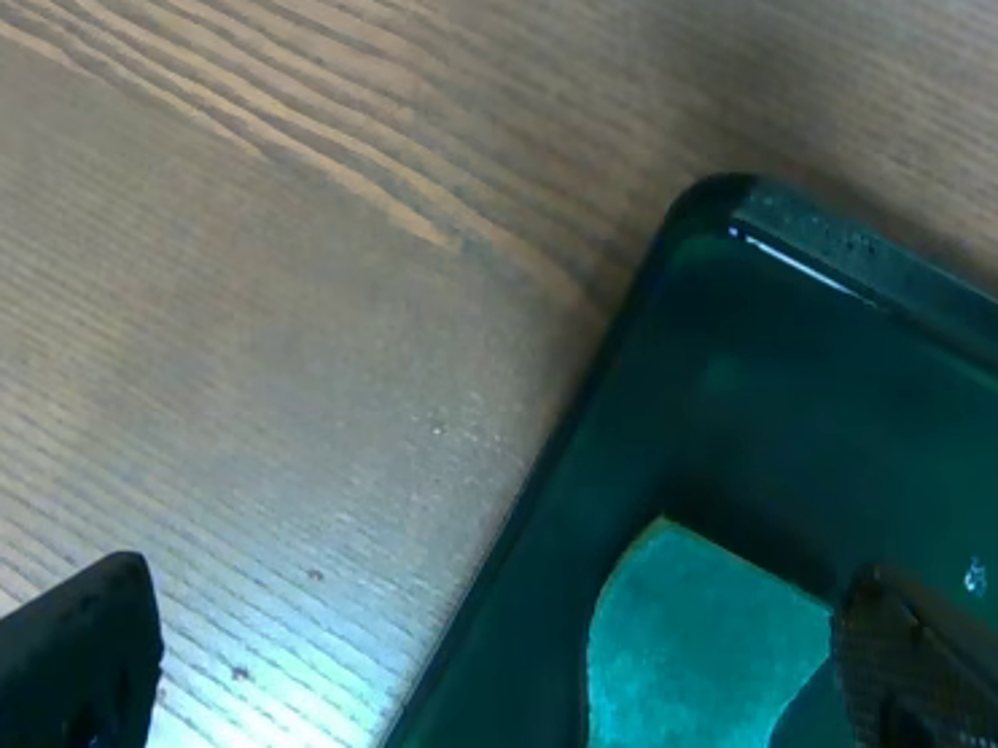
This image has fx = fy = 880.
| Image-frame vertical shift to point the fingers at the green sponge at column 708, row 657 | Down |
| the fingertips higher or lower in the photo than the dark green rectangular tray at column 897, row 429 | Lower |
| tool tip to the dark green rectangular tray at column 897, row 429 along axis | 6.9 inches |
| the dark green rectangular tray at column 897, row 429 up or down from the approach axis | Down |
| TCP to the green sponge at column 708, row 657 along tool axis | 4.4 inches |
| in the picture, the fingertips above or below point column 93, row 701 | Above |
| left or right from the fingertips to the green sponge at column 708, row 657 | Right |
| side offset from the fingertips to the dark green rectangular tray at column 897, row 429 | 5.4 inches to the right |
